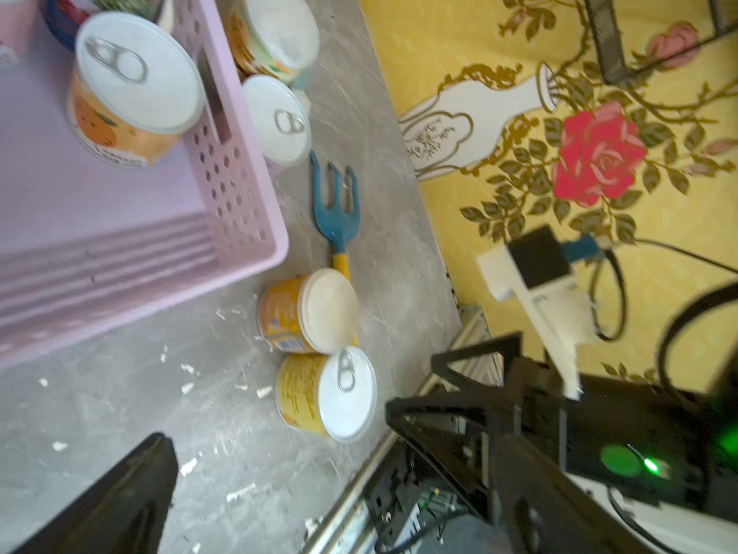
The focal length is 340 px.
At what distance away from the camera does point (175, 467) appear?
0.309ft

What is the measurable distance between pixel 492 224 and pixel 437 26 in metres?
0.319

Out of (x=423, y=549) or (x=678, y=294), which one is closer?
(x=423, y=549)

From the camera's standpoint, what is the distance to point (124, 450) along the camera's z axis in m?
0.216

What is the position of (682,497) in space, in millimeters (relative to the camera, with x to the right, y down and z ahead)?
(147, 98, 184)

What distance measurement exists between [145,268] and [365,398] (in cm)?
21.6

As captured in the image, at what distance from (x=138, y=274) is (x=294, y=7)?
24.8 centimetres

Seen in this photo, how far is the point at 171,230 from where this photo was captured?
256 mm

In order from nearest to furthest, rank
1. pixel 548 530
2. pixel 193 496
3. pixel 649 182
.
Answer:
pixel 548 530, pixel 193 496, pixel 649 182

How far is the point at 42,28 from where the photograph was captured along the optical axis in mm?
203

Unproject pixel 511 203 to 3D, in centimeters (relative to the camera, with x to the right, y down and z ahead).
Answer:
(23.1, -11.6, 59.1)

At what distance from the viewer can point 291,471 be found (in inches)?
12.49

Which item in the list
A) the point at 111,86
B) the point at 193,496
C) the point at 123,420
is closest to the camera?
the point at 111,86

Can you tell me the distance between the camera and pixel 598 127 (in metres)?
0.499

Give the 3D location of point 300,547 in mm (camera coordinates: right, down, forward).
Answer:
(-65, 232, 314)

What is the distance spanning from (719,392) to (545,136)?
448 millimetres

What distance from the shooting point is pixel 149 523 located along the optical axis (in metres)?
0.085

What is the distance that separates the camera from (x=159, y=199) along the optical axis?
0.252m

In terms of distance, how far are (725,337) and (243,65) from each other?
2.224 ft

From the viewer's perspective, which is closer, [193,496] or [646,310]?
[193,496]

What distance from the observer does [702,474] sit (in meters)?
0.181

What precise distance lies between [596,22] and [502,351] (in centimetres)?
40.8

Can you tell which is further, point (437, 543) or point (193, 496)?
point (437, 543)
